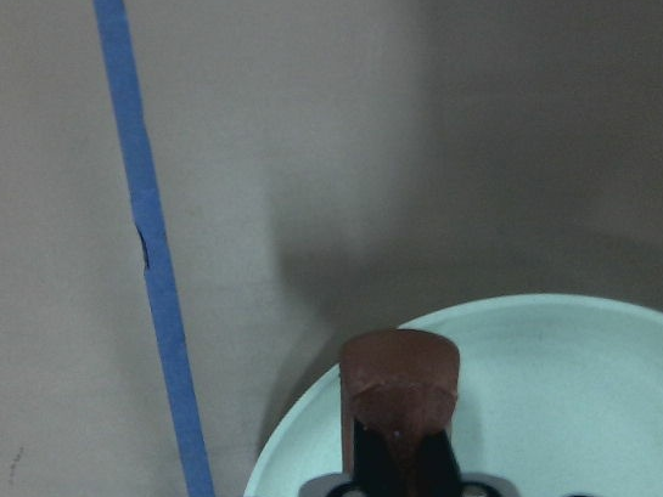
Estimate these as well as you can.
Input: What distance separates the spot at pixel (204, 337) from the camera? Answer in metres. Return JSON.
Output: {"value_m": 0.202}
Input: how far away is the spot at pixel (134, 73) from the camera in this shot
Answer in metres. Return JSON.
Output: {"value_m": 0.185}
Input: how far away is the spot at pixel (427, 34) from the camera in this shot
Answer in metres. Return JSON.
Output: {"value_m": 0.176}
Input: depth from camera for the spot at pixel (224, 68)
Answer in metres. Return JSON.
Output: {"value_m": 0.183}
Input: please estimate depth for the spot at pixel (520, 242)
Answer in metres. Return JSON.
Output: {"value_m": 0.187}
Input: How far would I have to move to get from the spot at pixel (520, 242) to the spot at pixel (134, 73) in a straight line? Answer in metres. Return JSON.
Output: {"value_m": 0.139}
Input: Compute the norm of the vector from the spot at pixel (427, 34) to the spot at pixel (584, 250). Answer in metres. Return JSON.
Output: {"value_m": 0.088}
